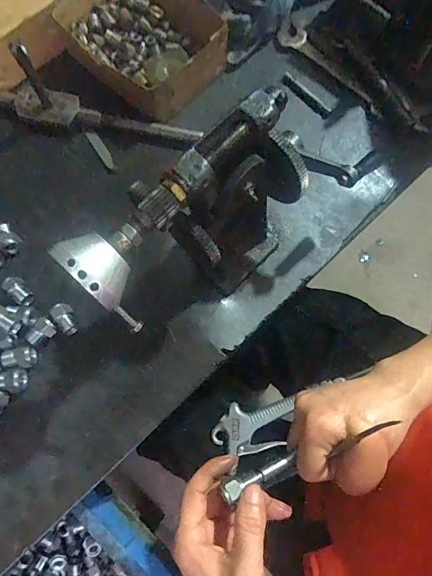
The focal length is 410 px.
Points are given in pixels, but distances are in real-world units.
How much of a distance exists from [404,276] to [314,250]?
0.776 meters

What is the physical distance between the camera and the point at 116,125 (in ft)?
1.631

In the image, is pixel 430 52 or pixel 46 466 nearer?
pixel 46 466

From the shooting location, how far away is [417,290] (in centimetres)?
109.7

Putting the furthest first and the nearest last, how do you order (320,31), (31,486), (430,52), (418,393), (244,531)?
(320,31) > (430,52) > (31,486) > (418,393) > (244,531)

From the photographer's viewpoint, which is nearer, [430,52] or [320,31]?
[430,52]

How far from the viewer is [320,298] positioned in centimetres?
56.7

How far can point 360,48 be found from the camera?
0.536 meters

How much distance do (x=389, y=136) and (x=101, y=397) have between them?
0.446 m

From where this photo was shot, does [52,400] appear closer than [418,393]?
No

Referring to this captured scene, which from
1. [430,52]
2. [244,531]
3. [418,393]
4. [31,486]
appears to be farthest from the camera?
[430,52]

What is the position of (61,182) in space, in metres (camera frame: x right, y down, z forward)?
(-0.179, -0.119, 0.488)

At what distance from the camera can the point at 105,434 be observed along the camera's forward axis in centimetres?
39.2

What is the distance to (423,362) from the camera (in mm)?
327

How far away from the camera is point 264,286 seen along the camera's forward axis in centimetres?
44.0

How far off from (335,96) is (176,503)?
0.856 metres

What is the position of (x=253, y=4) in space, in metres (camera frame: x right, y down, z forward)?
(0.043, -0.326, 0.511)

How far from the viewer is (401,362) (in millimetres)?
334

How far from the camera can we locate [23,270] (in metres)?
0.431

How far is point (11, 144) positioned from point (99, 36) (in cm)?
17.0

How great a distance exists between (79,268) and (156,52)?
377mm

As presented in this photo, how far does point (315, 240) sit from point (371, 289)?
0.727m

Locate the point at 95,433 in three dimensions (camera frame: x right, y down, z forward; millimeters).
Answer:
(-120, 147, 391)
